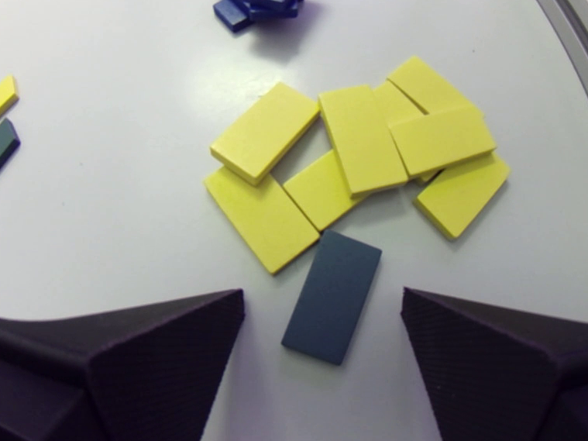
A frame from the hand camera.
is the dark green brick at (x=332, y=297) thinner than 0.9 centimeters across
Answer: no
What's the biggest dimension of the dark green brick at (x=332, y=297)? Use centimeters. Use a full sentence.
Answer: The overall length of the dark green brick at (x=332, y=297) works out to 4.2 centimeters.
